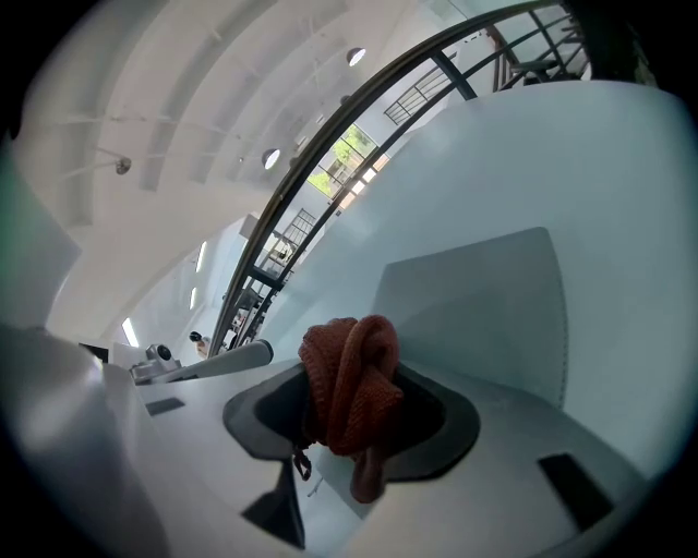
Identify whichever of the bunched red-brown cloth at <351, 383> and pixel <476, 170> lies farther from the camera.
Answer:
Pixel <476, 170> is farther.
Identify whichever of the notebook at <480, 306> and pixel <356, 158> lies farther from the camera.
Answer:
Pixel <356, 158> is farther.
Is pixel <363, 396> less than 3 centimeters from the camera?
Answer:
No
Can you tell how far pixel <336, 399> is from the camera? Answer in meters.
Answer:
0.068 meters.
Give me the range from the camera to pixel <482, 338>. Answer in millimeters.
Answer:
Looks like 80 millimeters.
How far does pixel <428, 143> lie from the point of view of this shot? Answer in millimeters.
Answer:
Pixel <428, 143> sits about 330 millimeters away.
